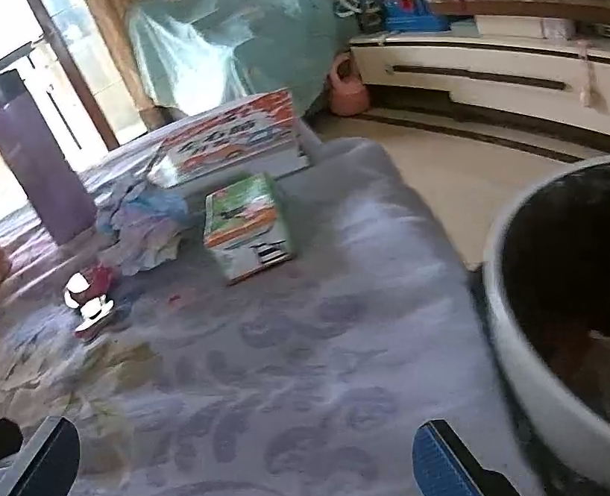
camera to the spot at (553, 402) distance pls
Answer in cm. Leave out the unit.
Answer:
11.6
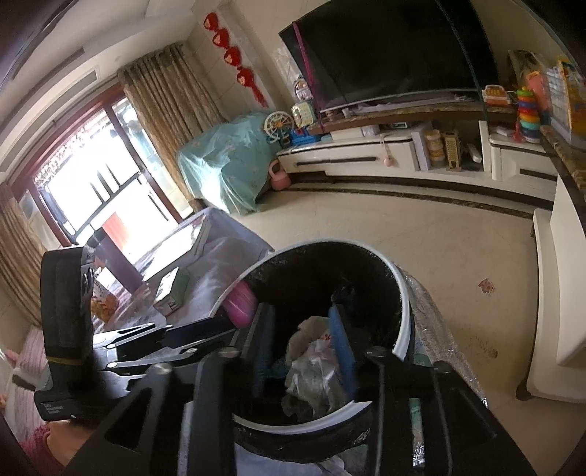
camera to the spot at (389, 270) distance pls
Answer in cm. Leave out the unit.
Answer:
16.6
